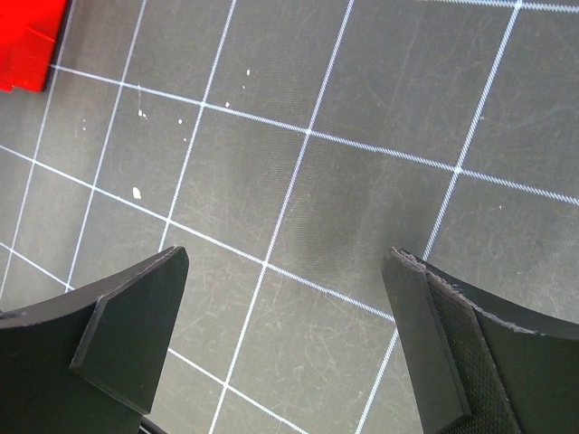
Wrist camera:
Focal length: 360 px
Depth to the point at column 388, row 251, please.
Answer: Approximately 23.1cm.
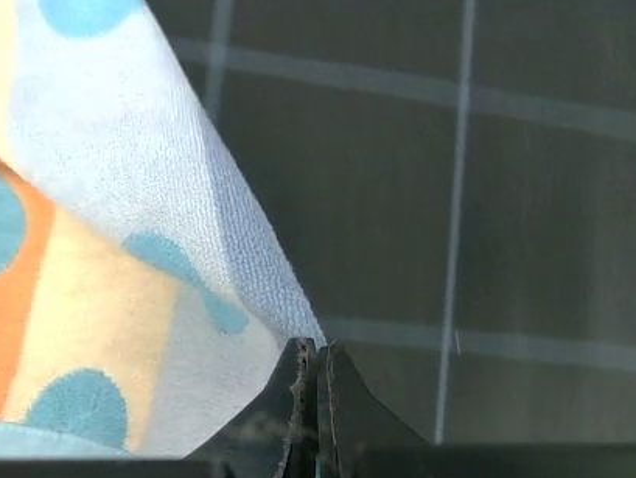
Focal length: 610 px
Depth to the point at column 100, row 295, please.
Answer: Approximately 22.5cm.
